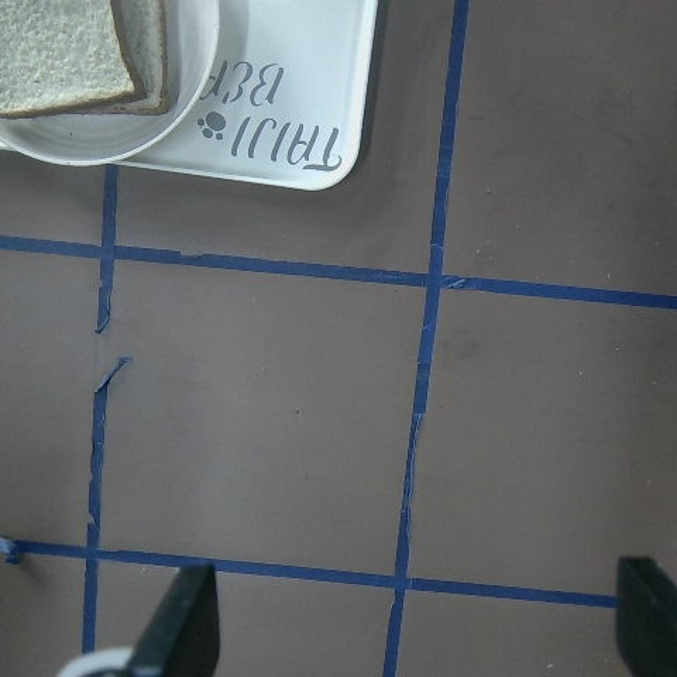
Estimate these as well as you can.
Say how far the tool tip is from the bread at (x=48, y=55). In cm, please. Digits only.
Answer:
43.5
